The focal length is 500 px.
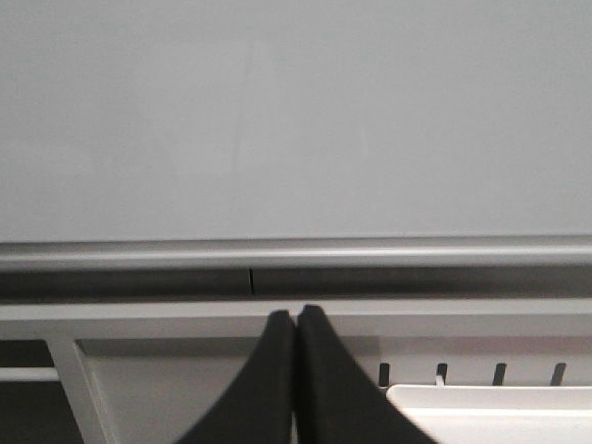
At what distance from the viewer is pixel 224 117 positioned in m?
0.265

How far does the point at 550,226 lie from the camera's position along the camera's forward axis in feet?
0.948

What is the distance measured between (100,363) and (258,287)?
13.5cm

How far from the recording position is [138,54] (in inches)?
9.82

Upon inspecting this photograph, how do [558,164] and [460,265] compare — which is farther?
[460,265]

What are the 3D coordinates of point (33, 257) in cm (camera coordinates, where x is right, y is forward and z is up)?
(-16.1, 31.1, -2.2)

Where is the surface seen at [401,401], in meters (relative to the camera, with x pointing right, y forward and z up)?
(0.075, 0.361, -0.128)

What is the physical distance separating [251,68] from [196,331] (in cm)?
17.6

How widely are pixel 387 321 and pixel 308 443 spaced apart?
24.9cm

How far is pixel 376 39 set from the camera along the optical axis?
0.793 ft

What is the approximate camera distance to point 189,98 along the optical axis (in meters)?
0.260

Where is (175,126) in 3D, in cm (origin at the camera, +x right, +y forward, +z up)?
(-6.5, 26.8, 5.2)

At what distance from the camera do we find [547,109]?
254mm

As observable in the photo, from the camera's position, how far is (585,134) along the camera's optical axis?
0.853 ft

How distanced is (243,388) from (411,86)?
8.16 inches

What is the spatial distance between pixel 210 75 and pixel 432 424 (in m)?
0.272

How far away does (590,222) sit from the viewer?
0.286 meters

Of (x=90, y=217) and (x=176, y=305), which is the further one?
(x=176, y=305)

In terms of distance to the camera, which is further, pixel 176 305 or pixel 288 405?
pixel 176 305

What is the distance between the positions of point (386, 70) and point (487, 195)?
0.304ft

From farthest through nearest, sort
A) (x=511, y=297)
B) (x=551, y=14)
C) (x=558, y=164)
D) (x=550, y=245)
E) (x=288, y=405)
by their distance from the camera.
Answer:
(x=511, y=297) → (x=550, y=245) → (x=558, y=164) → (x=551, y=14) → (x=288, y=405)

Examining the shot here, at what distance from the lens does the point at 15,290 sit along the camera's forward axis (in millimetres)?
339

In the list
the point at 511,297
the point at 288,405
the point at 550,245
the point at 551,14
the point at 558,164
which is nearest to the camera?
the point at 288,405
